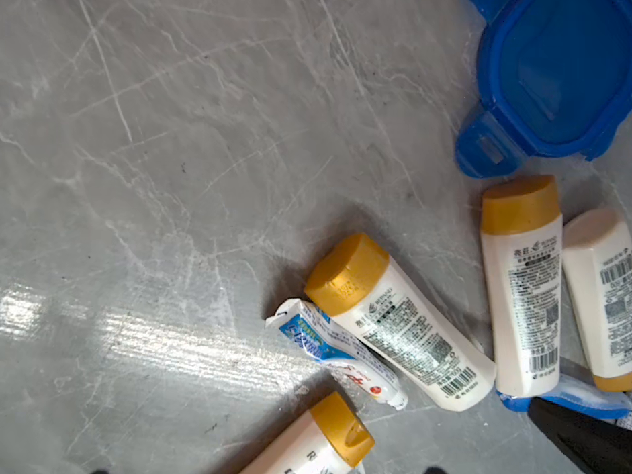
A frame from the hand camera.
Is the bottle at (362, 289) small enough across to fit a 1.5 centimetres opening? Nope
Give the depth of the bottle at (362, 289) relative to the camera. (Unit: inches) 8.5 inches
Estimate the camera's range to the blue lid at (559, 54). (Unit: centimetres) 21.8 centimetres
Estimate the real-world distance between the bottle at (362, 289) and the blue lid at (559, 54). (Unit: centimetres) 14.4 centimetres
